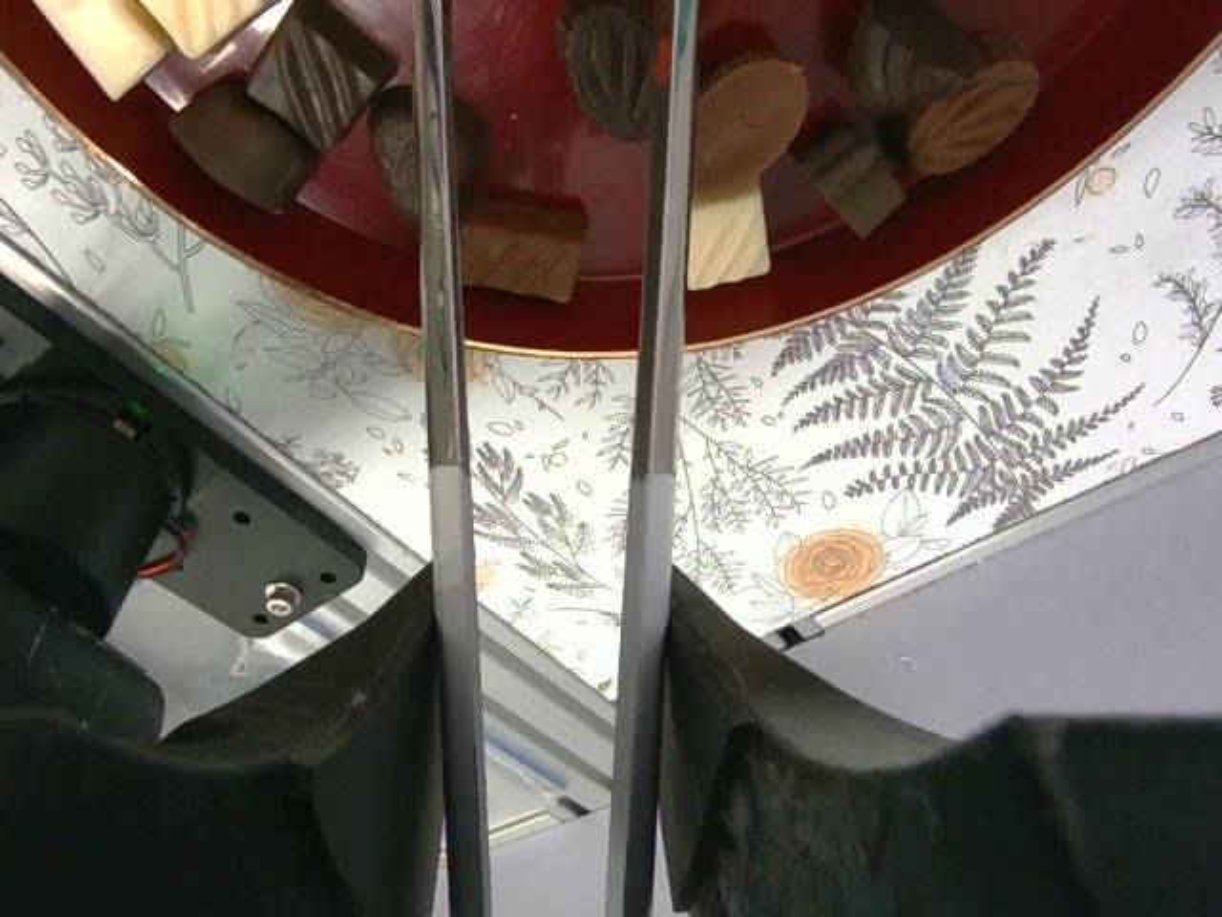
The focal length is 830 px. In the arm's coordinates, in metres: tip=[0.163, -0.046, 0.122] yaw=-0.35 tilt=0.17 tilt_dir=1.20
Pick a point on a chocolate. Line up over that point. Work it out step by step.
Chocolate: pixel (243, 144)
Spot straight below the gripper: (554, 296)
Error right in the picture ≈ -0.071 m
Error up in the picture ≈ 0.046 m
Picture right, in the arm's axes = (cos(yaw), sin(yaw)) = (cos(-0.35), sin(-0.35)) = (0.939, -0.343)
Picture up, in the arm's axes = (-sin(yaw), cos(yaw)) = (0.343, 0.939)
Move = error right × picture right + error up × picture up = -0.071 × (0.939, -0.343) + 0.046 × (0.343, 0.939) = (-0.051, 0.068) m
Goal = tip + move = (0.163, -0.046) + (-0.051, 0.068) = (0.112, 0.022) m
Distance to move = √((-0.051)² + 0.068²) = 0.085 m
Already lined up (within 0.02 m)? 0.085 ≥ 0.02, so no
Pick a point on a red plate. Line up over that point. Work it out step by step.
Red plate: pixel (1119, 48)
Spot straight below the gripper: (554, 296)
Error right in the picture ≈ 0.133 m
Error up in the picture ≈ 0.060 m
Picture right, in the arm's axes = (cos(yaw), sin(yaw)) = (cos(-0.35), sin(-0.35)) = (0.939, -0.343)
Picture up, in the arm's axes = (-sin(yaw), cos(yaw)) = (0.343, 0.939)
Move = error right × picture right + error up × picture up = 0.133 × (0.939, -0.343) + 0.060 × (0.343, 0.939) = (0.145, 0.011) m
Goal = tip + move = (0.163, -0.046) + (0.145, 0.011) = (0.308, -0.035) m
Distance to move = √(0.145² + 0.011²) = 0.145 m
Already lined up (within 0.02 m)? 0.145 ≥ 0.02, so no
